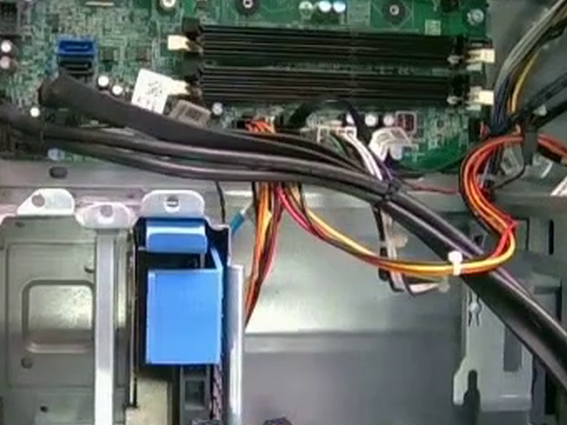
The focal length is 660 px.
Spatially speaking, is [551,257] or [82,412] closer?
[551,257]

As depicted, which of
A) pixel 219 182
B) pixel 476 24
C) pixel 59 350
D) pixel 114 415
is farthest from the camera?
pixel 476 24

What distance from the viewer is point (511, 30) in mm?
364

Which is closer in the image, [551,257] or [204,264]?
[204,264]

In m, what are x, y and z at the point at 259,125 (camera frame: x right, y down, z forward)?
(-0.011, -0.039, 0.297)

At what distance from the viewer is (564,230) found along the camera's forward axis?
0.295 meters

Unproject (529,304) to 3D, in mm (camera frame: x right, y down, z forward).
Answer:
(91, 34, 259)

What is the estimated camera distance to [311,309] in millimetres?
355

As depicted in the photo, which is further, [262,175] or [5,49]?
[5,49]

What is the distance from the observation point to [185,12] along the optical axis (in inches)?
12.41

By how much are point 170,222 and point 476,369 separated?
0.188 metres

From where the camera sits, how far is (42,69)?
301 millimetres

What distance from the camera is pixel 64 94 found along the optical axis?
248 mm

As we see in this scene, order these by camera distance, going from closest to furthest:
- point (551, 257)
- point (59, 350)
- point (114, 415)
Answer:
point (114, 415) → point (551, 257) → point (59, 350)

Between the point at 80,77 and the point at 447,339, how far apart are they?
23.8cm

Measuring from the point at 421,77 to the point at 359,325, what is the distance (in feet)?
0.438

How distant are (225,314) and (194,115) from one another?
9.6 cm

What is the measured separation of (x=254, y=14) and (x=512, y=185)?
158 millimetres

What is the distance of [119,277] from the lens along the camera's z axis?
0.603 feet

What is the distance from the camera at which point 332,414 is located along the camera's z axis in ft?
1.182

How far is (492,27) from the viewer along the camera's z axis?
14.28 inches

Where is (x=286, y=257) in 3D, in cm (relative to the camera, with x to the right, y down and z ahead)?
(0.0, 2.3, 35.1)

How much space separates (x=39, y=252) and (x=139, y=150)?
110mm
